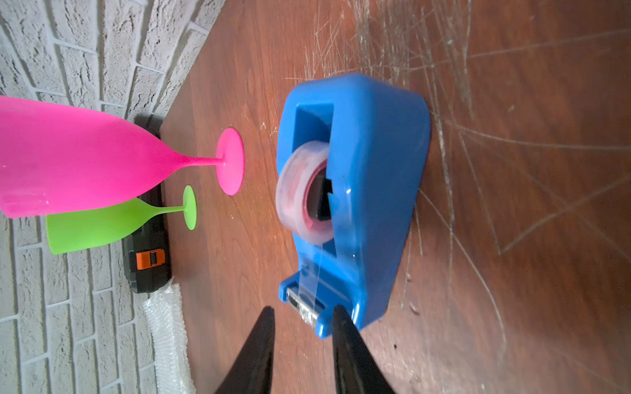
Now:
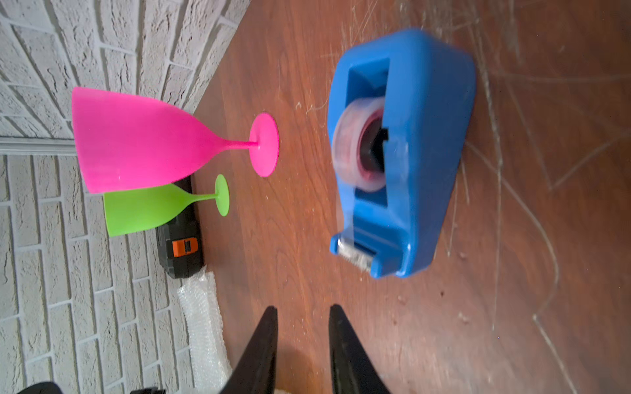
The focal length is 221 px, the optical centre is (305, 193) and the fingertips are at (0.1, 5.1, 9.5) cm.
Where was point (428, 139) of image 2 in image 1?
[374, 195]
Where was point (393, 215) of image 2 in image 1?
[342, 267]
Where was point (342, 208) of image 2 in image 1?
[296, 248]
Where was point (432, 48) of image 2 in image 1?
[378, 97]
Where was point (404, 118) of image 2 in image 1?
[347, 172]
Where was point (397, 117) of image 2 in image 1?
[340, 170]
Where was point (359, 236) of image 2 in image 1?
[309, 283]
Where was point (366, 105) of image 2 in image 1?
[317, 151]
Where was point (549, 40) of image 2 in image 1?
[499, 97]
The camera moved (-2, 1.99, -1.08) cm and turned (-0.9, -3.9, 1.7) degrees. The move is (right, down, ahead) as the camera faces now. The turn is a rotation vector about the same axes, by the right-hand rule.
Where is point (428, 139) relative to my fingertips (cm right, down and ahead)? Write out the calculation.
In image 1: (374, 195)
Lens distortion: small
Without the rotation = (374, 195) rotated by (0.9, 3.9, -1.7) degrees = (391, 189)
Disparity in y = 189 - 139 = 50 px
Pixels from centre = 189 - 193 = -4 px
Depth = (focal length * move down - pixels from centre * move ahead) / disparity = (221 * 1.99 - (-4) * (-1.08)) / 50 = (439.79 - 4.32) / 50 = 435.47 / 50 = 8.7 cm
Right of the camera = (x - centre x) * depth / focal length = (428 - 305) * 8.7 / 221 = 4.8 cm
Down from the camera = (y - centre y) * depth / focal length = (139 - 193) * 8.7 / 221 = -2.1 cm
From the fingertips = (right, down, depth) - fingertips = (4.8, -2.1, 8.7) - (0.1, 5.1, 9.5) = (4.7, -7.2, -0.8) cm
Between the fingers? no
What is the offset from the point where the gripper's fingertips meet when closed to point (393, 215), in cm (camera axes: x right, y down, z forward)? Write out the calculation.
In image 1: (342, 267)
Lens distortion: small
Without the rotation = (342, 267) rotated by (0.9, 3.9, -1.7) degrees = (360, 263)
Disparity in y = 263 - 215 = 48 px
Pixels from centre = 263 - 193 = 70 px
Depth = (focal length * move down - pixels from centre * move ahead) / disparity = (221 * 1.99 - 70 * (-1.08)) / 48 = (439.79 - (-75.6)) / 48 = 515.39 / 48 = 10.7 cm
Right of the camera = (x - centre x) * depth / focal length = (393 - 305) * 10.7 / 221 = 4.3 cm
Down from the camera = (y - centre y) * depth / focal length = (215 - 193) * 10.7 / 221 = 1.1 cm
From the fingertips = (right, down, depth) - fingertips = (4.3, 1.1, 10.7) - (0.1, 5.1, 9.5) = (4.2, -4.0, 1.2) cm
Between the fingers? no
